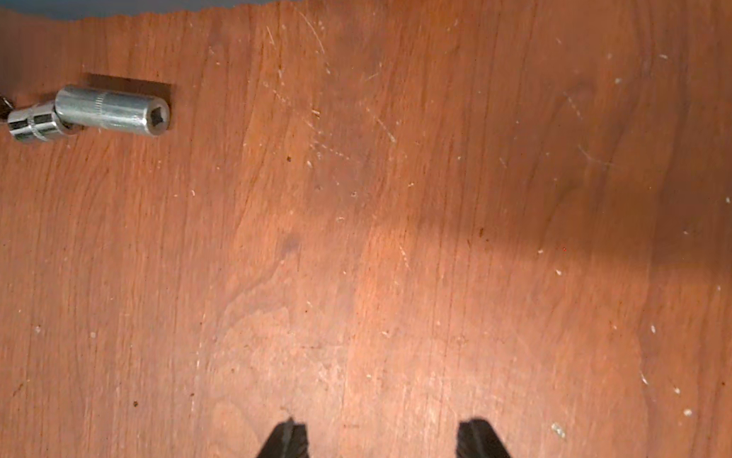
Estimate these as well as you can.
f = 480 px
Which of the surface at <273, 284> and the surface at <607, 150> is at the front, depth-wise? It looks like the surface at <607, 150> is nearer.
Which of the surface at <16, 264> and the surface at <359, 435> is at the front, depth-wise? It looks like the surface at <359, 435> is nearer.
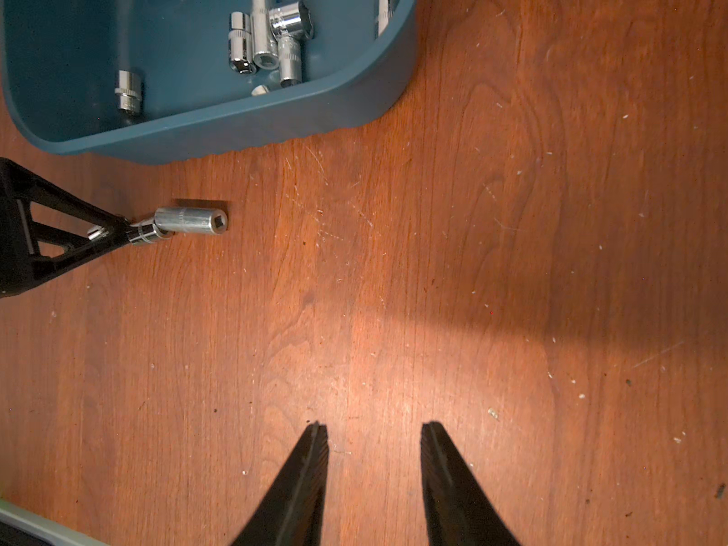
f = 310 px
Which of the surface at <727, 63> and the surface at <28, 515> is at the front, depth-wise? It looks like the surface at <727, 63> is nearer.
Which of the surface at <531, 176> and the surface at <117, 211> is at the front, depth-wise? It looks like the surface at <531, 176> is nearer.
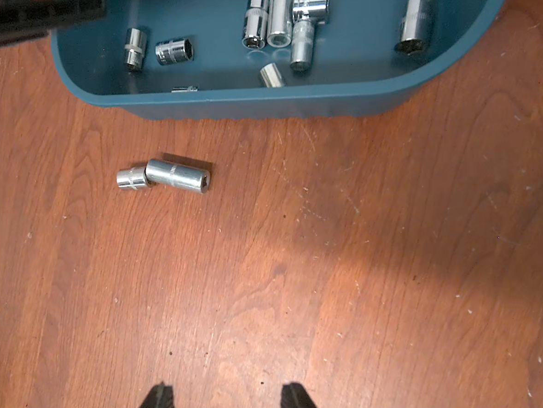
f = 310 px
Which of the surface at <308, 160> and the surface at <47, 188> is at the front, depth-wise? It looks like the surface at <308, 160> is nearer.
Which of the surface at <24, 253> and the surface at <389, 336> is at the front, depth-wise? It looks like the surface at <389, 336> is nearer.
